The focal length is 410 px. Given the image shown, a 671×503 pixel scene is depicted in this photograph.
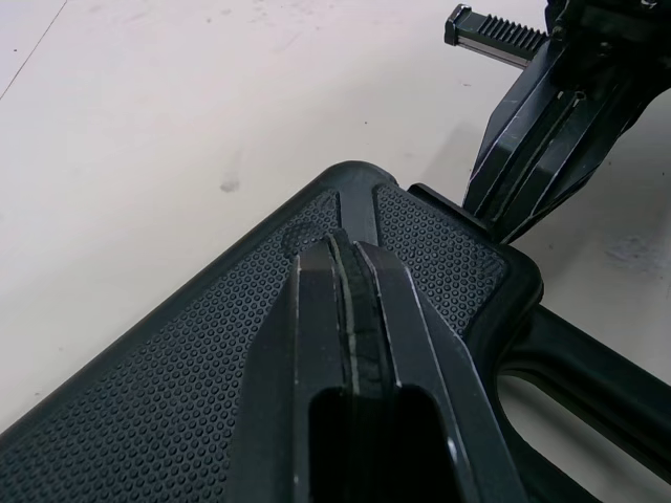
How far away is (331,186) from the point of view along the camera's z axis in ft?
0.44

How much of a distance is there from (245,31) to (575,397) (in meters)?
0.27

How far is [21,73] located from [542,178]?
0.32 m

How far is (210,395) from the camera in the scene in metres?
0.10

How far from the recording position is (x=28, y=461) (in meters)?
0.09

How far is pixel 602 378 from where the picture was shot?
0.351 ft

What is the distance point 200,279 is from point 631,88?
14.4cm

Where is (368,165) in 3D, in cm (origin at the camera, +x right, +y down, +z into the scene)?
(1.1, -2.8, 13.8)

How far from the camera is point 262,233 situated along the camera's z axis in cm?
12.5

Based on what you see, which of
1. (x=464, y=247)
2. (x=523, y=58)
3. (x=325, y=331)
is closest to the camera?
(x=325, y=331)

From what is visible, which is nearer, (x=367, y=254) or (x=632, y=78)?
(x=367, y=254)

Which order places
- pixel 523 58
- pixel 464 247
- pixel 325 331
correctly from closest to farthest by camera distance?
pixel 325 331 → pixel 464 247 → pixel 523 58

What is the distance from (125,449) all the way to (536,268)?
11.3 cm

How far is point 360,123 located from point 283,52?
8.3 centimetres

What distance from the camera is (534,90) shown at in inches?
5.17

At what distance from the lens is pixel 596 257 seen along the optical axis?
145 mm

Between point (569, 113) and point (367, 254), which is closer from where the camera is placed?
point (367, 254)

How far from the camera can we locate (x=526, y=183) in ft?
0.41

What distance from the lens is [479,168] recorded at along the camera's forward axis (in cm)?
12.9

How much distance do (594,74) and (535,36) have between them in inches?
1.23

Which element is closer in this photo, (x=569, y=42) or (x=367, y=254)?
(x=367, y=254)

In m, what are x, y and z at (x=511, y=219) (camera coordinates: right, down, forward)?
(0.053, -0.009, 0.124)

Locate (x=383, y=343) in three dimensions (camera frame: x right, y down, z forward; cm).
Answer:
(0.7, 1.4, 6.1)
